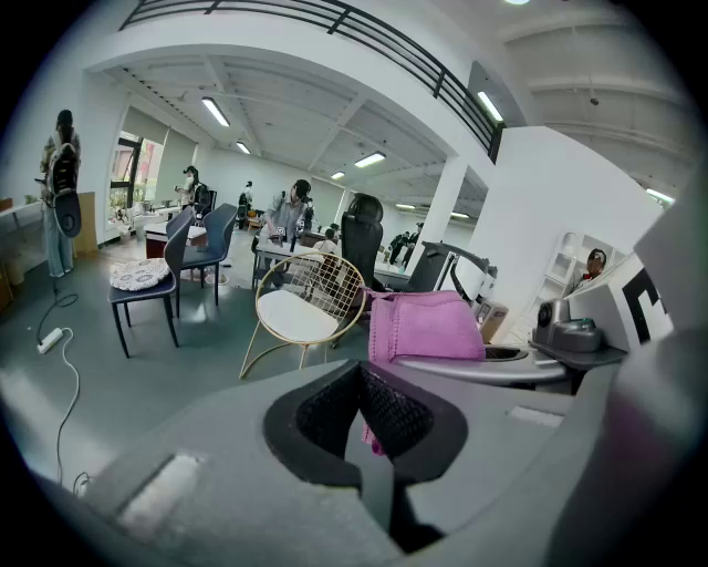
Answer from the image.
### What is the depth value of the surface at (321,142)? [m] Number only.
3.13

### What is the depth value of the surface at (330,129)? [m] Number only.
2.51

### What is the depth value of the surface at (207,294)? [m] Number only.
1.22

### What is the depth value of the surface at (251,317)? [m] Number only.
1.21

